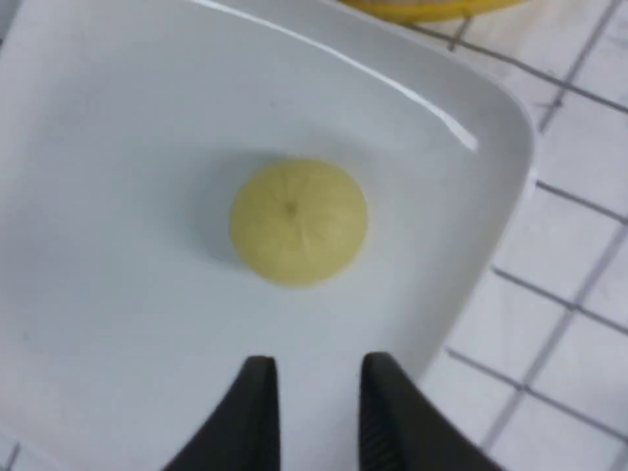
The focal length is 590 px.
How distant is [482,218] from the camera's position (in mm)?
241

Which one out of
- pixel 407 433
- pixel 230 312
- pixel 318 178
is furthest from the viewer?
pixel 230 312

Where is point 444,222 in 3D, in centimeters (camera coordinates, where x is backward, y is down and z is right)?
(-24.5, -0.5, 5.3)

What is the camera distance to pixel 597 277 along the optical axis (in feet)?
0.792

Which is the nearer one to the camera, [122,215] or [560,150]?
[560,150]

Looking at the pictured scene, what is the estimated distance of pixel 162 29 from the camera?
0.886 ft

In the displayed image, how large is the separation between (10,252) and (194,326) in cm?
10.4

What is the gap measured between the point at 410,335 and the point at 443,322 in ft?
0.049

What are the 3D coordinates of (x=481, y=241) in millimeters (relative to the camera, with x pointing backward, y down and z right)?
(-244, 3, 68)

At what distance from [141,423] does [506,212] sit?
0.189 m

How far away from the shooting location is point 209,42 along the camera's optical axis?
265mm

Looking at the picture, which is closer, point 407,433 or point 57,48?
point 407,433

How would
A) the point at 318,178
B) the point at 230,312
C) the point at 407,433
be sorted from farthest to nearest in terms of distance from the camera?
the point at 230,312
the point at 318,178
the point at 407,433

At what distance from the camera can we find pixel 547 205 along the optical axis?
24.6cm

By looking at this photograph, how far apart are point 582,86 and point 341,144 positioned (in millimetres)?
98

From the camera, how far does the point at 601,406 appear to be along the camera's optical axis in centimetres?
24.1

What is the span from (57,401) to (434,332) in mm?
184

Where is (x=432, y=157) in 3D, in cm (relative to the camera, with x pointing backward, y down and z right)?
(-24.6, -3.2, 4.8)

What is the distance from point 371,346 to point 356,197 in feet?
0.216

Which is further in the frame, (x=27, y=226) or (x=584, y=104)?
(x=27, y=226)

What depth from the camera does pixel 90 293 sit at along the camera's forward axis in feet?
0.926

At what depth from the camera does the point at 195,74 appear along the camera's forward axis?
0.271 meters

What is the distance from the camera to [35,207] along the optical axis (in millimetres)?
291
